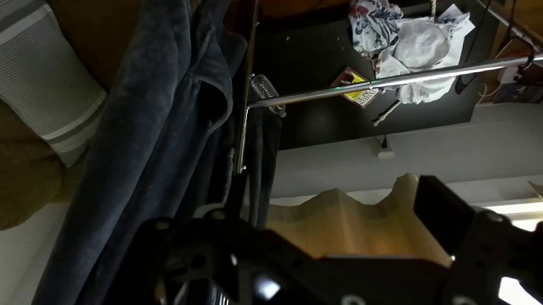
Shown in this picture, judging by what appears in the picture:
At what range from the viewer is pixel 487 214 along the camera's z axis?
121mm

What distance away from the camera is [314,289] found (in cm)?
7.3

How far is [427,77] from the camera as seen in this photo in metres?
0.715

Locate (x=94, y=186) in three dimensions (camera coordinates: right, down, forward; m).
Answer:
(-0.178, 0.033, 0.311)

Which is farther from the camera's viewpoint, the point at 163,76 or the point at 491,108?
the point at 491,108

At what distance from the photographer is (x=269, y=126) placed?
3.844 feet

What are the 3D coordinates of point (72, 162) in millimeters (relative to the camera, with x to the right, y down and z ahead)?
(-765, 35, 1187)

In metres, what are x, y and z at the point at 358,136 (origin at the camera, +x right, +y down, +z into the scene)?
(0.399, -0.081, 1.458)

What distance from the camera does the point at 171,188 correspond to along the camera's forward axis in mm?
441

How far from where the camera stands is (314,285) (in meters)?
0.074

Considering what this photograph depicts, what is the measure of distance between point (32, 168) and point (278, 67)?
933 mm

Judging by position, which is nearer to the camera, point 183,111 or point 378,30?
point 183,111

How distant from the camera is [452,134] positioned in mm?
1704

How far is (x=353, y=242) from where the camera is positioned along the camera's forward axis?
106.7 cm

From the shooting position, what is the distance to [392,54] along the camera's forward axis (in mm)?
1094

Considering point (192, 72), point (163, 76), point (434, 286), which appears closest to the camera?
point (434, 286)

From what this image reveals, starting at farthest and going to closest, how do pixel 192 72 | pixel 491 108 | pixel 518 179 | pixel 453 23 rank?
pixel 491 108, pixel 518 179, pixel 453 23, pixel 192 72

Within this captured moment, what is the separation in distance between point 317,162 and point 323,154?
0.224 feet

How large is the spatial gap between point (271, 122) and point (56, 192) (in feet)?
2.807

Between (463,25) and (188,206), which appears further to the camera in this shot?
(463,25)

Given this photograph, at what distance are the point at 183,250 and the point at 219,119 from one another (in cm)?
48.3

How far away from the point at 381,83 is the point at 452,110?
0.815m

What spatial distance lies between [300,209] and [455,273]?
1.198 metres
